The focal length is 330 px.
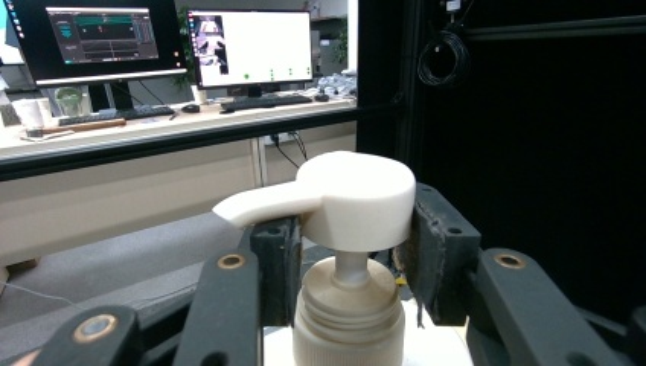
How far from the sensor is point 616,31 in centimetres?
76.5

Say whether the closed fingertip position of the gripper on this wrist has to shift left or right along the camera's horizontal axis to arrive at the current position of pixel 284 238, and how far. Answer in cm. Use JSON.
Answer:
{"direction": "left", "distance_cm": 1.9}

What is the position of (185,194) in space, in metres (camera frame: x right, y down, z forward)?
(-0.584, 0.052, 1.410)

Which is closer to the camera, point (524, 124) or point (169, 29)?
point (524, 124)

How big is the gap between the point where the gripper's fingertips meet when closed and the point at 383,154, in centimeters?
127.3

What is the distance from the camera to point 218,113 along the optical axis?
1.47m

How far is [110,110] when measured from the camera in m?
1.56

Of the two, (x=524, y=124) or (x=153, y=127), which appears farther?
(x=153, y=127)

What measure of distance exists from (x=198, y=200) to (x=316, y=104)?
0.70 meters

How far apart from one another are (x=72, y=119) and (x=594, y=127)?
1810 millimetres

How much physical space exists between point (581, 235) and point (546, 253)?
0.399 feet

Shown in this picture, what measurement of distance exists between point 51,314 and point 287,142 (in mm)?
1243

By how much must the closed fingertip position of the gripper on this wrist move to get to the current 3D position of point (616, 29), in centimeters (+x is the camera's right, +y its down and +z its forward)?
(67.6, -36.2, 65.2)

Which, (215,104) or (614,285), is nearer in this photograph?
(614,285)

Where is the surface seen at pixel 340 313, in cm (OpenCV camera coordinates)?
(0.5, 3.6, 9.1)

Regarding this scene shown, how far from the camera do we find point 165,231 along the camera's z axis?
1990mm

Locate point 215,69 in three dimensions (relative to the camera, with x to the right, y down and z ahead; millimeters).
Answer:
(-506, -539, 1572)

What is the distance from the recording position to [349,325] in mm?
91

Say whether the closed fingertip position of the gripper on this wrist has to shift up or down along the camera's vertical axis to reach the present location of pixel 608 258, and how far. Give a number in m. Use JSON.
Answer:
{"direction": "down", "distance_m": 0.205}

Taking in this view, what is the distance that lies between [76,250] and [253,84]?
52.90 inches

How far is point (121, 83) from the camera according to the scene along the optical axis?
60.75 inches

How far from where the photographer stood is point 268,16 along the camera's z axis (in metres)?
1.58

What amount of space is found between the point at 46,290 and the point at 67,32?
1151 millimetres

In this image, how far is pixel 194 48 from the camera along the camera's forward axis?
150.4cm

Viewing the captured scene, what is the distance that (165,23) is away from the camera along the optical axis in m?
1.48

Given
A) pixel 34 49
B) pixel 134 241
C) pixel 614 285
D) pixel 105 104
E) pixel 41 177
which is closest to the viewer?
pixel 614 285

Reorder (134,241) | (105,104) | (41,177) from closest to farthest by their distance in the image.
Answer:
(41,177), (105,104), (134,241)
